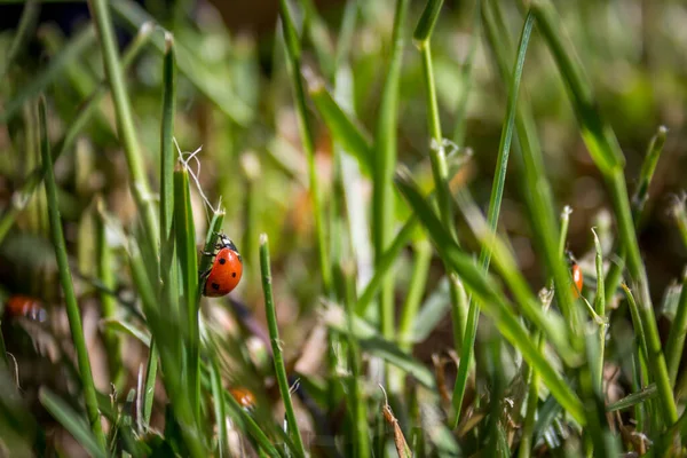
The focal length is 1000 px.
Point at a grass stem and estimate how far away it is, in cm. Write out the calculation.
Position in the image: (66, 283)
Opposite edges: (39, 104), (101, 444)
Size in pixels = sqrt((101 - 39)^2 + (444 - 104)^2) = 346 px
Actual size: about 3.5 cm
Distance = focal length * actual size / size in pixels = 1000 * 3.5 / 346 = 10.1 cm
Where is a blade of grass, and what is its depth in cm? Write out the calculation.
Position in the image: (490, 216)
Opposite edges: (456, 426), (528, 14)
Size in pixels = sqrt((528 - 456)^2 + (426 - 14)^2) = 418 px
Actual size: about 4.3 cm
Distance = focal length * actual size / size in pixels = 1000 * 4.3 / 418 = 10.3 cm
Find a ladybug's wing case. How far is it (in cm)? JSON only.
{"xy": [223, 274], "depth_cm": 11.6}
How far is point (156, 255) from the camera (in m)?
0.102
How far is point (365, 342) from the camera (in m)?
0.119
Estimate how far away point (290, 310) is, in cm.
15.2
